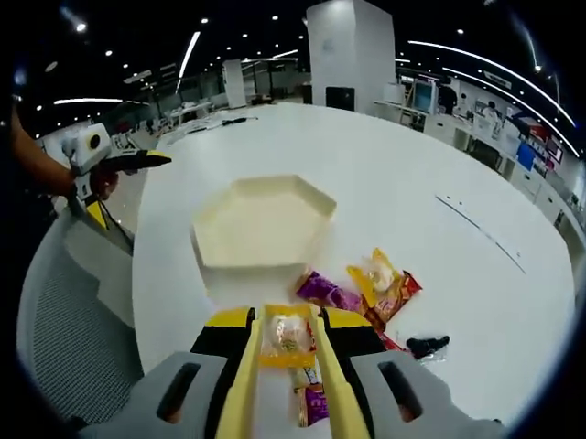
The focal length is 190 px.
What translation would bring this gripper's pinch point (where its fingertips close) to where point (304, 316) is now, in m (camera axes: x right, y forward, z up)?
(0.003, 0.042, -0.033)

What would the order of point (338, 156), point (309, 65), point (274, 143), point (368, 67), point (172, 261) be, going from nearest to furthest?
point (172, 261) → point (338, 156) → point (274, 143) → point (368, 67) → point (309, 65)

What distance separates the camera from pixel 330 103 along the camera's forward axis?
7.526ft

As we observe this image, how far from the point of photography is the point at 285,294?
210mm

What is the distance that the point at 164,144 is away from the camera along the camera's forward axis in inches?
35.23

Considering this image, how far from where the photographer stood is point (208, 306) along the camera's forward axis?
0.200 metres

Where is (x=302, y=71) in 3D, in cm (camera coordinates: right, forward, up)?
(25.1, 277.6, 284.1)

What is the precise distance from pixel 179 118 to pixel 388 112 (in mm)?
4851

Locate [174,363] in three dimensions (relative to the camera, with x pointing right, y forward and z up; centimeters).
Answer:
(-4.1, 4.7, -5.1)

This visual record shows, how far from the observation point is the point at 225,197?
33.1cm

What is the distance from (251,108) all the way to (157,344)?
174.7 centimetres

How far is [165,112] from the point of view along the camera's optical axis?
4426mm

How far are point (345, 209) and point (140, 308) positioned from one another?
354 millimetres

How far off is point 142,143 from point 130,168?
79.2 cm

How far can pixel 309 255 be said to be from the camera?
9.27 inches

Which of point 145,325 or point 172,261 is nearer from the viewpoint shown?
point 145,325

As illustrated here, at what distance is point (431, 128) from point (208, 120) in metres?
2.207

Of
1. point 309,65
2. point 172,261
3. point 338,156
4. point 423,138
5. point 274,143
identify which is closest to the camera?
point 172,261

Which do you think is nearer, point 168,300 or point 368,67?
point 168,300

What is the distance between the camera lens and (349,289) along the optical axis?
8.12 inches

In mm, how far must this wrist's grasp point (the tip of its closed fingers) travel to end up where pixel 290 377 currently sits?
88

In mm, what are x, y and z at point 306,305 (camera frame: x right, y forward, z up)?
(18, 192, -86)

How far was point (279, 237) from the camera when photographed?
27.1cm

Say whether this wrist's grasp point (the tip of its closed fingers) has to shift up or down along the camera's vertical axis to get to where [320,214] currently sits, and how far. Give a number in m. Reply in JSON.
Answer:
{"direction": "up", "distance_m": 0.070}

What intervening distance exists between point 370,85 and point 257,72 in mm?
4138

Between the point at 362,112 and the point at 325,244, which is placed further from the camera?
the point at 362,112

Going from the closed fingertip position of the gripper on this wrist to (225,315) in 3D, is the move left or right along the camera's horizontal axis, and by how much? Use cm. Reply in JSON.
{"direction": "left", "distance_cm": 4.4}
